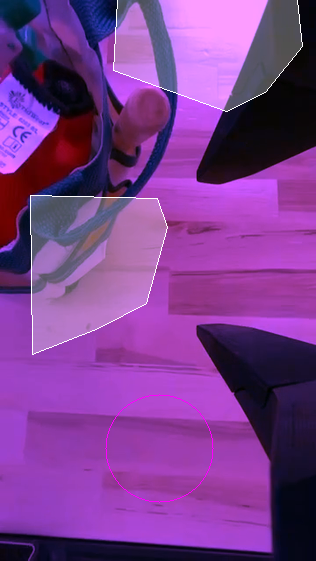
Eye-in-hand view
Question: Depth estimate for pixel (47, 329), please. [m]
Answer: 0.260 m.

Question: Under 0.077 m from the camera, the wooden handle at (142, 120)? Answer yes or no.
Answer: No.

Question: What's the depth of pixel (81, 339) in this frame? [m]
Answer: 0.257 m.

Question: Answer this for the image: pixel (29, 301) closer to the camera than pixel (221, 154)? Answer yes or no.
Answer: No.

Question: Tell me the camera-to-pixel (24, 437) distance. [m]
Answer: 0.244 m.

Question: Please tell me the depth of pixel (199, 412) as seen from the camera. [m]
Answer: 0.242 m.

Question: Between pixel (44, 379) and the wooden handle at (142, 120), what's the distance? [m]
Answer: 0.230 m.

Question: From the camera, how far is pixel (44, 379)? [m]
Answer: 0.252 m.

